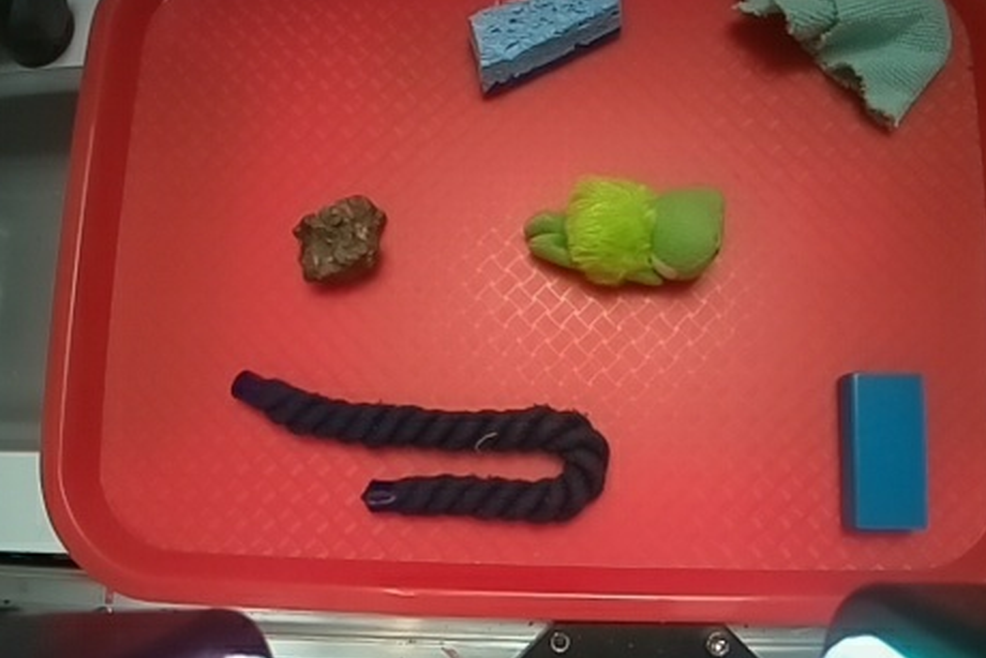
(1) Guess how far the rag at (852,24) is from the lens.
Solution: It's about 27.9 centimetres away.
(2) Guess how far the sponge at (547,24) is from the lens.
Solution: It's about 29.2 centimetres away.
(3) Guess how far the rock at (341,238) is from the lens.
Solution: It's about 28.8 centimetres away.
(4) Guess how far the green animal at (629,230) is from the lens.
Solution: It's about 26.9 centimetres away.
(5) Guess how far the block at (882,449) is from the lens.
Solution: It's about 27.9 centimetres away.
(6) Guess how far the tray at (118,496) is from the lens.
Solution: It's about 29.8 centimetres away.
